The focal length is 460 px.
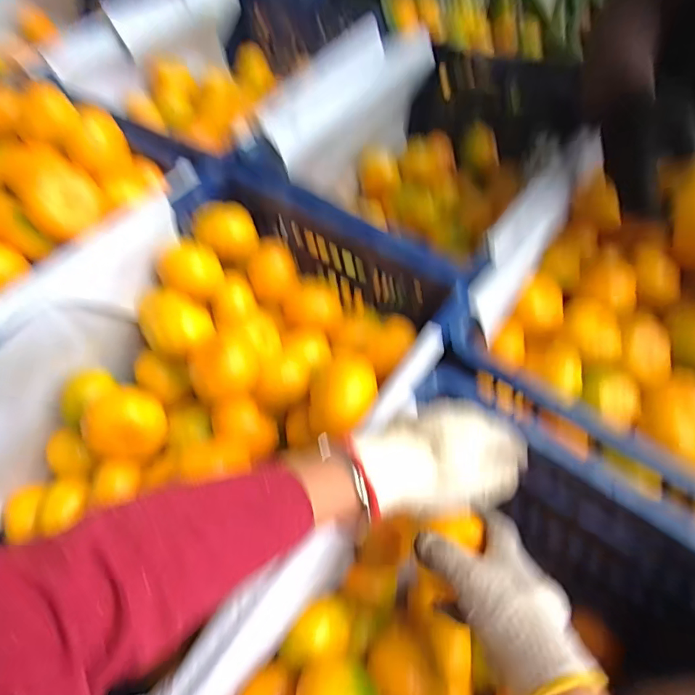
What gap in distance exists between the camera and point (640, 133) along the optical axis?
529mm

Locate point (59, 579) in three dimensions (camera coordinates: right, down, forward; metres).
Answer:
(-0.116, 0.093, 0.176)

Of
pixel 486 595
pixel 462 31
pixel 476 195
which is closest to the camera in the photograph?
pixel 486 595

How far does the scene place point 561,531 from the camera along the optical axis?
45.3 cm

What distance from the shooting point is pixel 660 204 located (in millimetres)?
529

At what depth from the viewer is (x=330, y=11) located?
1.204 meters

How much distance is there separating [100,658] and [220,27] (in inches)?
41.99

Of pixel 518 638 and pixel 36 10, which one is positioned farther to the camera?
pixel 36 10

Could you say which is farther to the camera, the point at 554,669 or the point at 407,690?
the point at 407,690

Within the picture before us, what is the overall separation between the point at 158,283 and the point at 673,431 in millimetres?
587

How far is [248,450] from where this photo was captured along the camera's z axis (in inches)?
18.48

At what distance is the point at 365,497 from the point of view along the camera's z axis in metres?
0.275

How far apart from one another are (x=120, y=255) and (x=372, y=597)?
0.469 metres

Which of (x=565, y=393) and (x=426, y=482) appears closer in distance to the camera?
(x=426, y=482)

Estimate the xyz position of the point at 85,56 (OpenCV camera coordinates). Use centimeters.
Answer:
(-41.1, -45.3, 73.5)

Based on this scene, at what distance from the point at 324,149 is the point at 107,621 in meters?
0.640

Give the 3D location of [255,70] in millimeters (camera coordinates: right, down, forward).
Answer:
(-189, -561, 966)

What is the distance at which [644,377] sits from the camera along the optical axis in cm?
54.5

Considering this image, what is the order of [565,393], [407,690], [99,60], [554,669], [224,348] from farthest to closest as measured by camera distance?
[99,60], [565,393], [224,348], [407,690], [554,669]

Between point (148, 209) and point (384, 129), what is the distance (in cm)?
50.0

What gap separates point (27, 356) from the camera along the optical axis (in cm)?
45.1

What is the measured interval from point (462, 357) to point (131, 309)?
37.3 cm

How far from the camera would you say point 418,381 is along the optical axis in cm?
41.4
